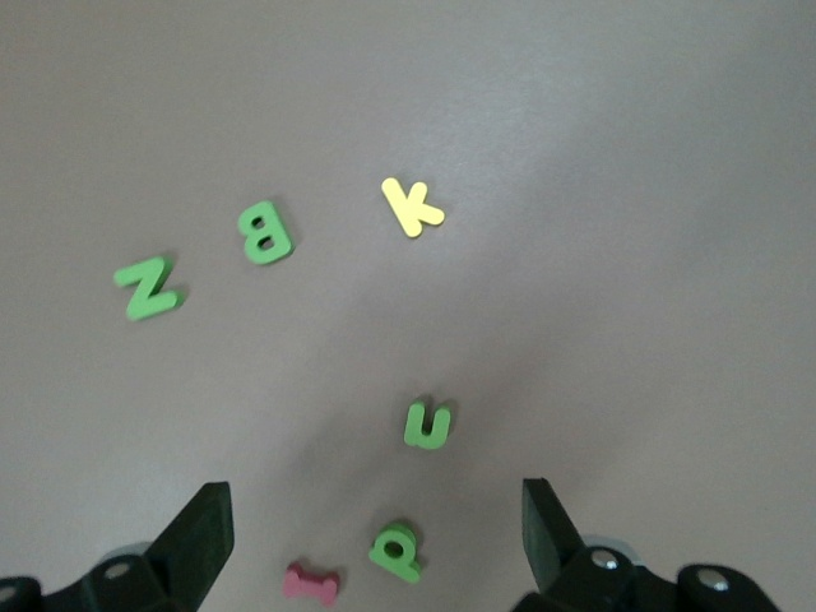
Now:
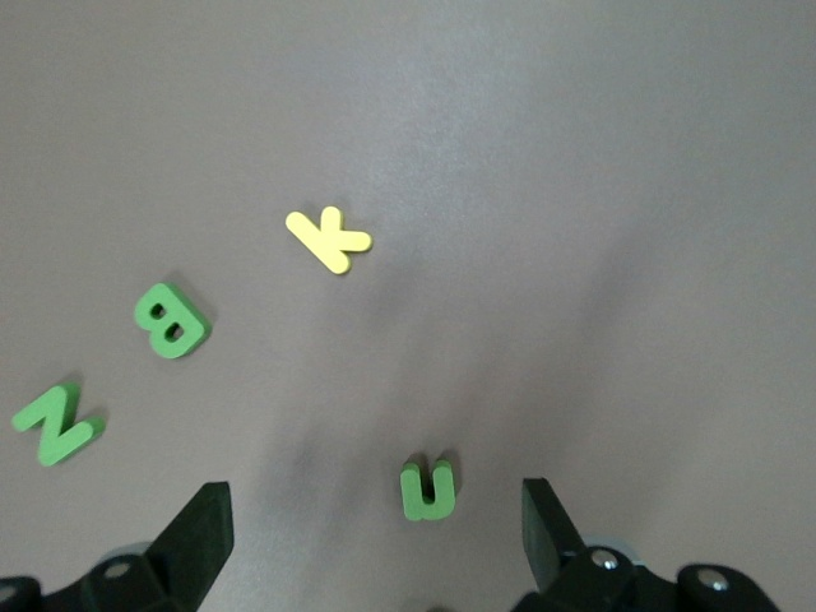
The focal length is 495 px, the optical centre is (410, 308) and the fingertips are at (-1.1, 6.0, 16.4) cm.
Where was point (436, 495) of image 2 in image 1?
[432, 430]
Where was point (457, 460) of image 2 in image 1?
[456, 409]
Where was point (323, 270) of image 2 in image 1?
[398, 230]
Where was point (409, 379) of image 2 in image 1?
[439, 335]
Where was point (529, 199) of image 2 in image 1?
[575, 223]
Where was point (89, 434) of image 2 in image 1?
[172, 304]
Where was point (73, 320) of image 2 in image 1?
[186, 209]
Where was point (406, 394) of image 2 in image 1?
[432, 347]
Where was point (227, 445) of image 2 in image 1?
[277, 346]
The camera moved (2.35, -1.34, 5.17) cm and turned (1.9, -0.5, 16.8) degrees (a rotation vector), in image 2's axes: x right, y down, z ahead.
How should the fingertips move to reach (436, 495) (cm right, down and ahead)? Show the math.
Same point in image 1: (432, 430)
Lens distortion: small
With the camera's turn undone = (432, 430) rotated by (-1.9, 0.5, -16.8) degrees = (474, 435)
Parallax in y = 435 - 495 = -60 px
Pixels from centre = 435 - 308 = 127 px
Depth = (focal length × move down - pixels from centre × move ahead) / parallax = (495 × (-1.34) - 127 × 5.17) / (-60) = (-663.3 - 656.59) / (-60) = -1319.89 / (-60) = 22.0 cm
Right of the camera = (x - centre x) × depth / focal length = (436 - 410) × 22.0 / 495 = 1.2 cm
Down from the camera = (y - centre y) × depth / focal length = (495 - 308) × 22.0 / 495 = 8.3 cm
From the fingertips = (right, down, depth) - fingertips = (1.2, 8.3, 22.0) - (-1.1, 6.0, 16.4) = (2.3, 2.3, 5.6) cm
Would the fingertips close on that exact spot? no
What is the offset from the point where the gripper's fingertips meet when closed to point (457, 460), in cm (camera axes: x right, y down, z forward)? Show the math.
Same point in image 1: (456, 409)
Lens distortion: small
With the camera's turn undone = (456, 409) rotated by (-1.9, 0.5, -16.8) degrees = (490, 408)
Parallax in y = 408 - 460 = -52 px
Pixels from centre = 408 - 308 = 100 px
Depth = (focal length × move down - pixels from centre × move ahead) / parallax = (495 × (-1.34) - 100 × 5.17) / (-52) = (-663.3 - 517) / (-52) = -1180.3 / (-52) = 22.7 cm
Right of the camera = (x - centre x) × depth / focal length = (457 - 410) × 22.7 / 495 = 2.2 cm
Down from the camera = (y - centre y) × depth / focal length = (460 - 308) × 22.7 / 495 = 7.0 cm
From the fingertips = (right, down, depth) - fingertips = (2.2, 7.0, 22.7) - (-1.1, 6.0, 16.4) = (3.3, 1.0, 6.3) cm
Would the fingertips close on that exact spot? no
